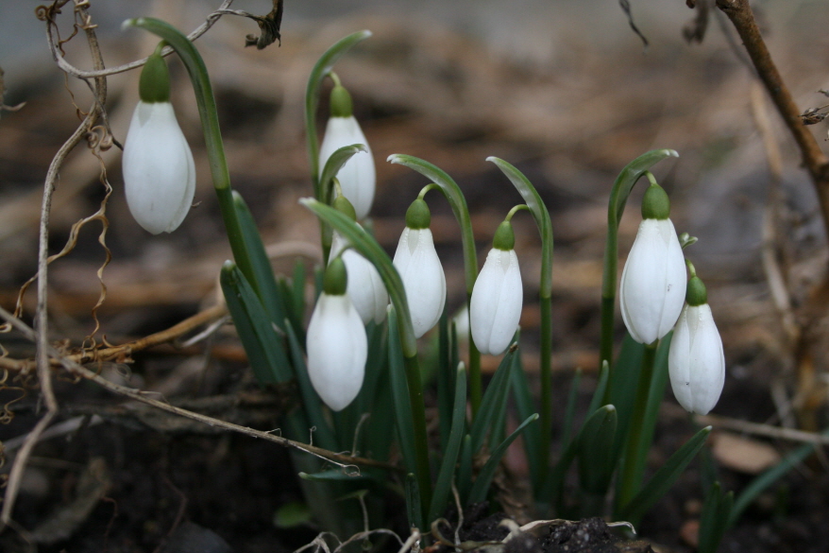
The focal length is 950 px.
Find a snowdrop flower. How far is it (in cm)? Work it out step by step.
Location: (158, 156)
Endpoints: (152, 56), (161, 232)
Size in pixels = sqrt((161 - 152)^2 + (232 - 56)^2) = 176 px
Physical size ≈ 3.0 cm
Distance from the camera = focal length * physical size / size in pixels = 950 * 3.0 / 176 = 16.2 cm
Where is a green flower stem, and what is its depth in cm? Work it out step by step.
Location: (545, 299)
Endpoints: (516, 168), (542, 480)
Size in pixels = sqrt((542 - 516)^2 + (480 - 168)^2) = 313 px
Physical size ≈ 5.6 cm
Distance from the camera = focal length * physical size / size in pixels = 950 * 5.6 / 313 = 17.0 cm
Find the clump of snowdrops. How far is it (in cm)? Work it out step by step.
Location: (411, 306)
Endpoints: (123, 164), (694, 453)
Size in pixels = sqrt((694 - 123)^2 + (453 - 164)^2) = 640 px
Physical size ≈ 11.8 cm
Distance from the camera = focal length * physical size / size in pixels = 950 * 11.8 / 640 = 17.5 cm
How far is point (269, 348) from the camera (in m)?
0.185
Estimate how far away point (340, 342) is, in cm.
15.3
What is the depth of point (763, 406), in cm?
26.9
